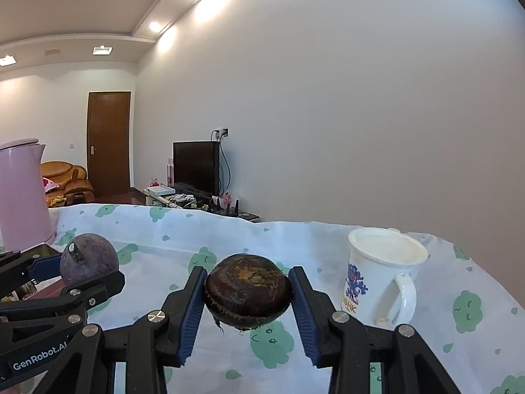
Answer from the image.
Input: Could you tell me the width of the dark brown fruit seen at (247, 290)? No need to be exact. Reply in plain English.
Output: 0.04 metres
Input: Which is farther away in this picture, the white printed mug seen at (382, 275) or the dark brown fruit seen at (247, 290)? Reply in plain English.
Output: The white printed mug sits farther back.
